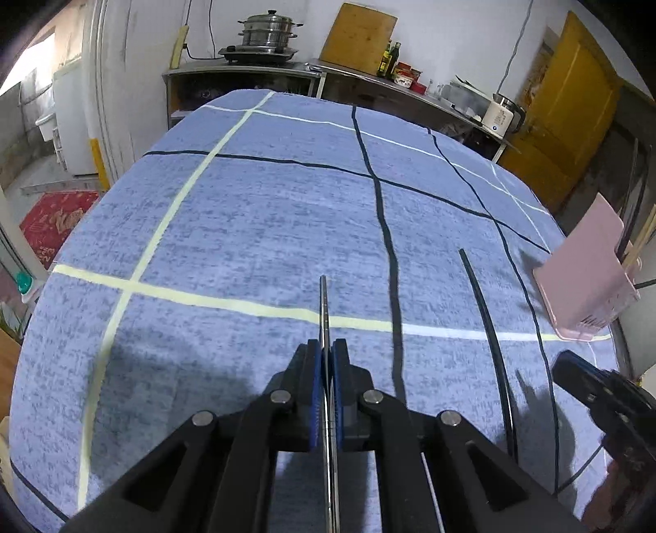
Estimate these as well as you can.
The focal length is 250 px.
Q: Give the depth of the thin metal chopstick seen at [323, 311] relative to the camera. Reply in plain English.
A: It's 136 mm away.
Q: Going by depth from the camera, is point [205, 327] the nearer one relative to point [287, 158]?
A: Yep.
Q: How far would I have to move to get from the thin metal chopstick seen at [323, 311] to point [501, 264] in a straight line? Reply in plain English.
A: About 204 mm.
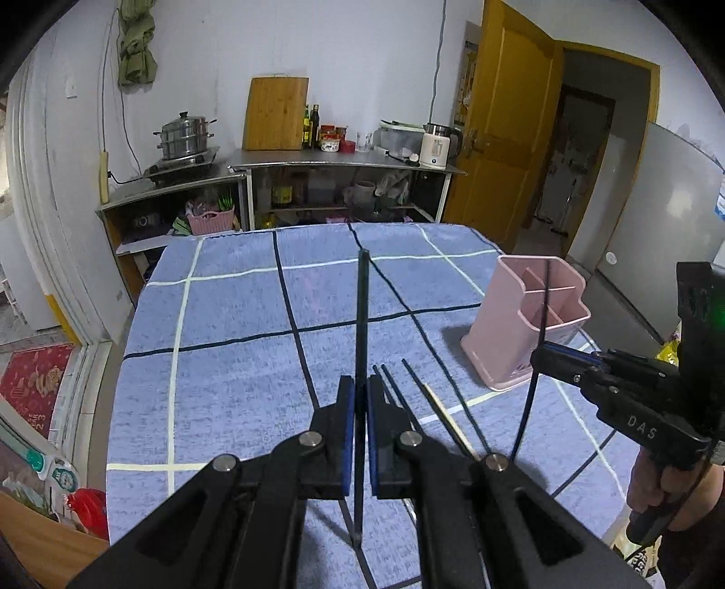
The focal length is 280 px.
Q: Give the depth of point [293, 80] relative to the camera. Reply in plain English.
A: It's 1067 mm away.
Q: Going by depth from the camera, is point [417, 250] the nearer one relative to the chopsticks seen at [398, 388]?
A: Nope.
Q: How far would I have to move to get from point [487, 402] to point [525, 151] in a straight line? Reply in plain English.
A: About 1887 mm.
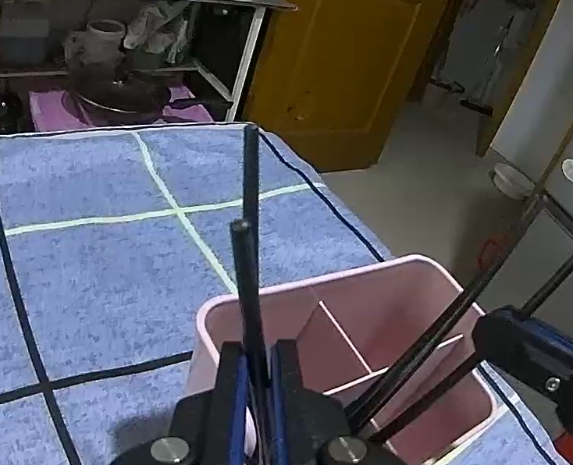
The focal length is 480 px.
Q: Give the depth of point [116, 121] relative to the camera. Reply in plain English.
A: It's 1239 mm away.
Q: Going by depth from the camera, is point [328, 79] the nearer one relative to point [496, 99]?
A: Yep.
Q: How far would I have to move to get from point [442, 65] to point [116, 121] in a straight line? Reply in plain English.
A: About 2901 mm.
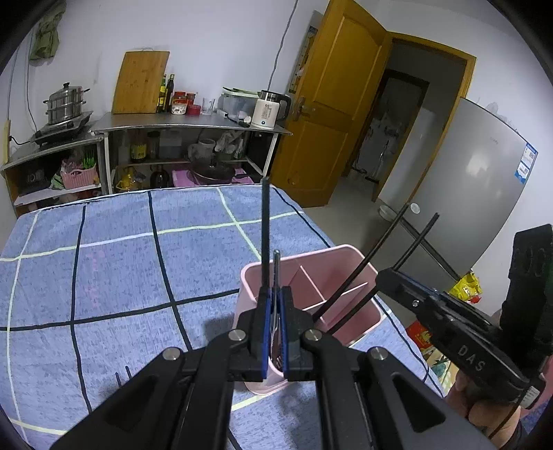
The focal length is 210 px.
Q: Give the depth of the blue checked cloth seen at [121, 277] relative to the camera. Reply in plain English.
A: It's 262 mm away.
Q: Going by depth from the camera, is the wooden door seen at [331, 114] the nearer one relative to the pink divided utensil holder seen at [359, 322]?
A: Nope.
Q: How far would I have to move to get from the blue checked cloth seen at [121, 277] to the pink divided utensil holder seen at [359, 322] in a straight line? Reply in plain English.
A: About 345 mm.
